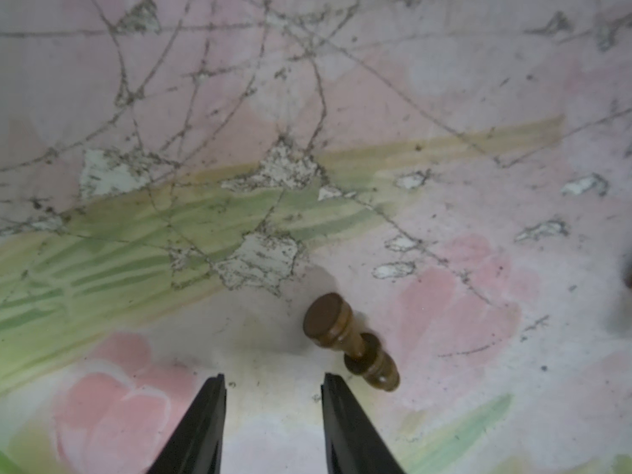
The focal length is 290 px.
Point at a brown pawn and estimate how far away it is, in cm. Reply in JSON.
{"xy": [329, 326], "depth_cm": 9.5}
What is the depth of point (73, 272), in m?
0.093
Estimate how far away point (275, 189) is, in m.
0.092
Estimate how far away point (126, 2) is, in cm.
7.5
